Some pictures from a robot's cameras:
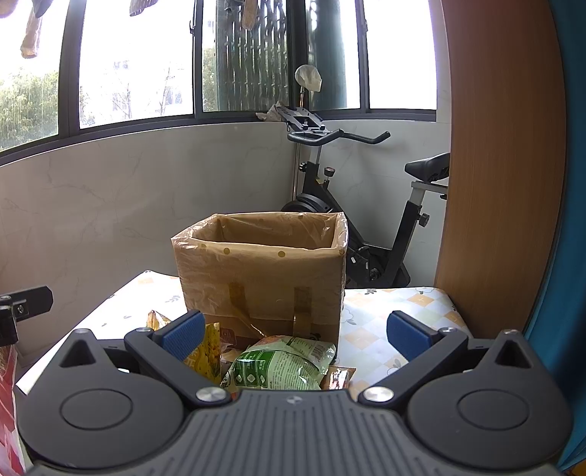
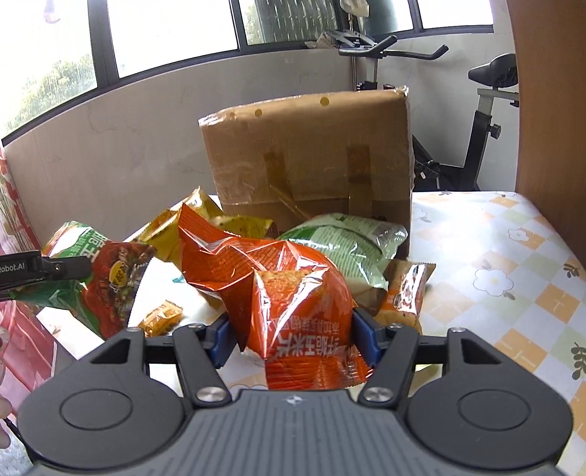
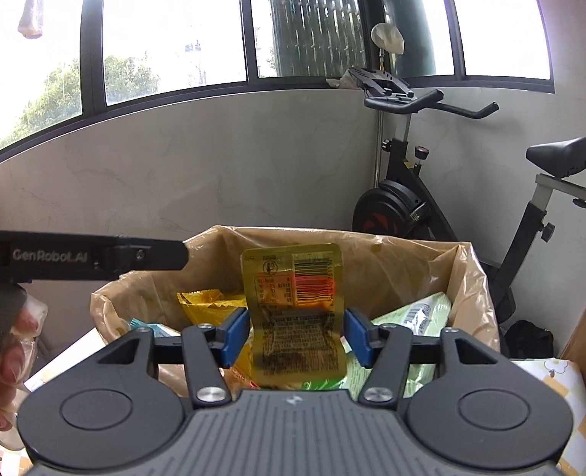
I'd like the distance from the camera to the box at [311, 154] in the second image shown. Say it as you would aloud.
thirty-five centimetres
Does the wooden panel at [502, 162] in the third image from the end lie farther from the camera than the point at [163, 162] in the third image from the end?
nope
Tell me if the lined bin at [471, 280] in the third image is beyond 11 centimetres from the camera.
yep
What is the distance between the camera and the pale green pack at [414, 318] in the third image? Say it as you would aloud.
twenty centimetres
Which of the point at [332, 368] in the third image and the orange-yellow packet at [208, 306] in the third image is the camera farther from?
the orange-yellow packet at [208, 306] in the third image
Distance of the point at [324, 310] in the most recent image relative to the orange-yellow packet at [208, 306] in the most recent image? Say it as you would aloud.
seventeen centimetres
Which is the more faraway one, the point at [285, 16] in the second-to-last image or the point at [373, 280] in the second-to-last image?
the point at [285, 16] in the second-to-last image
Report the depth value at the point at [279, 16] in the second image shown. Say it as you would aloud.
one hundred forty centimetres
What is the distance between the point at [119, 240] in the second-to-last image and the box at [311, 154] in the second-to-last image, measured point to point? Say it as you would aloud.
one hundred twenty-four centimetres
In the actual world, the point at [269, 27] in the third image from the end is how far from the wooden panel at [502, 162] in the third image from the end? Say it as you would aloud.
one hundred ninety-four centimetres
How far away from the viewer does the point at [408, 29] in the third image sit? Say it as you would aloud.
one hundred fifteen centimetres
